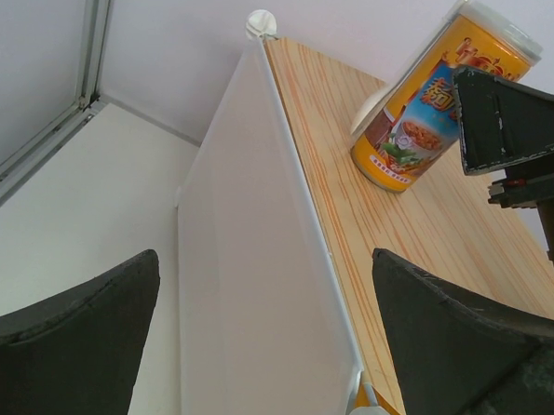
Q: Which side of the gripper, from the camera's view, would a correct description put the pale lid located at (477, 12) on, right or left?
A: right
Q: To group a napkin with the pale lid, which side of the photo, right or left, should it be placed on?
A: right
